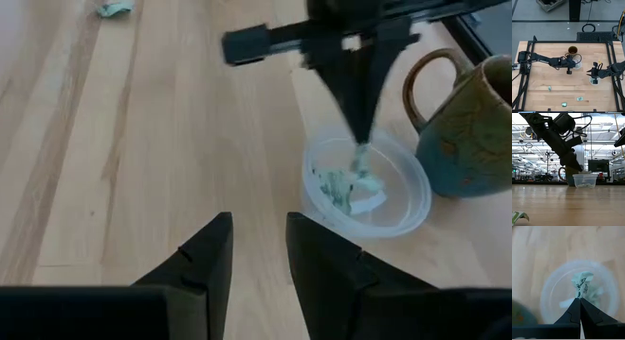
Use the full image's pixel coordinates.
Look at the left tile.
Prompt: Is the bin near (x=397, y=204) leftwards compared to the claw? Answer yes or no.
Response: No

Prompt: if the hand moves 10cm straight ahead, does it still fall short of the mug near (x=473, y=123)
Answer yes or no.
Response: Yes

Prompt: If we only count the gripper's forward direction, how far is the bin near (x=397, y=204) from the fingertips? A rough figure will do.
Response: 14cm

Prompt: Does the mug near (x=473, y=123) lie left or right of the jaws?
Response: Right

